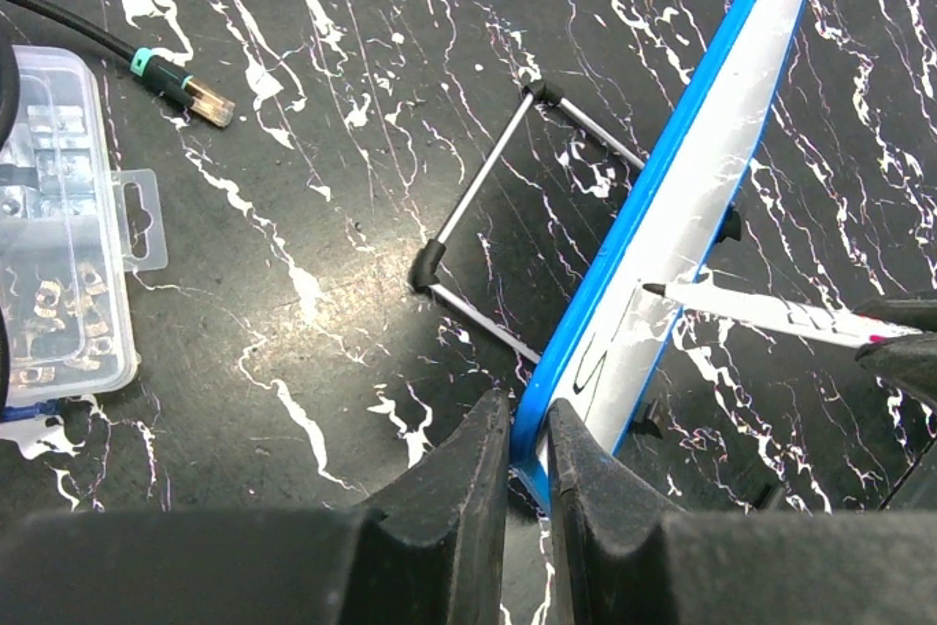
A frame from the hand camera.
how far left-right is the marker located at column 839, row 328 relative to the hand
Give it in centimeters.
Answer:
9.7 centimeters right
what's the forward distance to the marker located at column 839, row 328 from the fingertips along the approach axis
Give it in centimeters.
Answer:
around 3.7 centimeters
